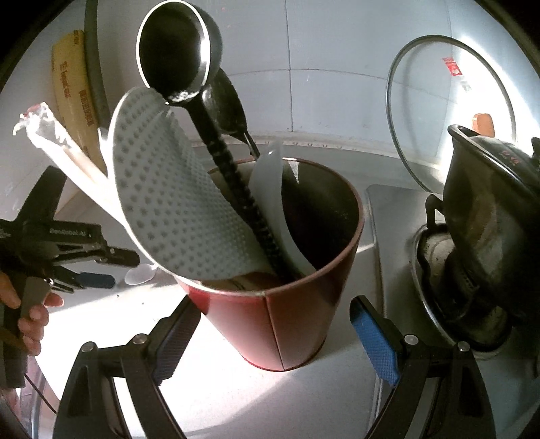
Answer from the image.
How far does the camera sit from pixel (233, 379)?
156 mm
How far back from the lens is pixel (333, 381)?
148 mm
Give the depth of pixel (249, 371) relative to the camera.
161 mm
Is the distance from the camera to pixel (169, 396) greater than the distance to pixel (291, 154)? Answer yes or no.
No
how far away is pixel (291, 154) from pixel (333, 381)
372 mm
